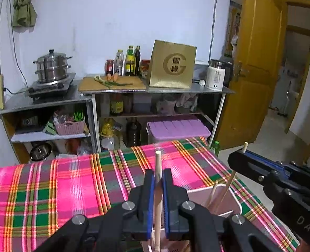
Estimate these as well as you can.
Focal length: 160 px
how far away is the gold bag at (172, 68) from the camera in this shot
~40 inches
camera to the kettle at (216, 77) distance pls
~45 inches
In this picture, how far from the camera is the orange door at (254, 56)?
~48 inches
How far off is the steamer pot at (53, 66) from whoever took this picture?
~35 inches
I need to know which is nearer the camera, the cutting board at (135, 86) or point (129, 234).
point (129, 234)
Check which of the pink utensil holder at (201, 194) and the table at (67, 188) is farther from the camera.
the table
Is point (77, 63) out past 30 inches from the camera?
yes
